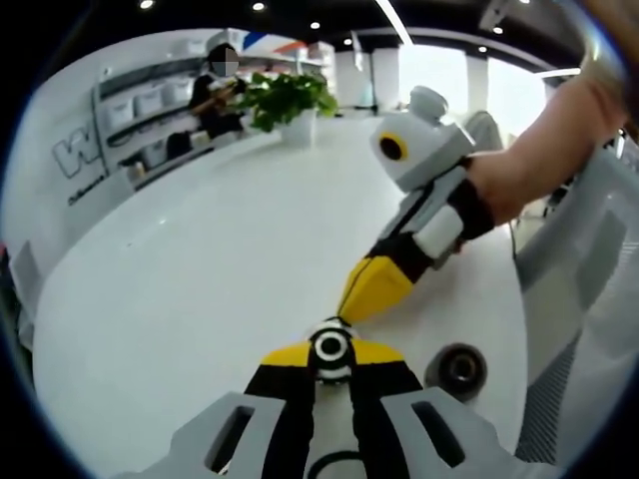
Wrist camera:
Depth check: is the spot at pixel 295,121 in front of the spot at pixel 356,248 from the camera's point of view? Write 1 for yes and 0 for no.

0

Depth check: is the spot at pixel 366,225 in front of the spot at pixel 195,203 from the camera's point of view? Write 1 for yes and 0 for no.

1

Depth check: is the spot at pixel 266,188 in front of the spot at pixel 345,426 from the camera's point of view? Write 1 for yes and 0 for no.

0

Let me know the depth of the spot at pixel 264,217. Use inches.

~11.6 inches

